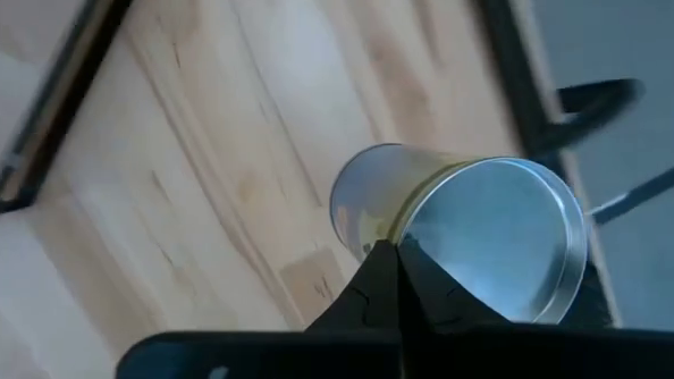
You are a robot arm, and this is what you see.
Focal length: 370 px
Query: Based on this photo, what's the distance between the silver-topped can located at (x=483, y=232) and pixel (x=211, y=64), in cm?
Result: 21.4 centimetres
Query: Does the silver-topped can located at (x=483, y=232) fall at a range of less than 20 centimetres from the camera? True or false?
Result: True
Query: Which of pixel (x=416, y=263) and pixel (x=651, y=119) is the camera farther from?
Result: Pixel (x=651, y=119)
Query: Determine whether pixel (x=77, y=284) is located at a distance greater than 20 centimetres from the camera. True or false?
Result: True
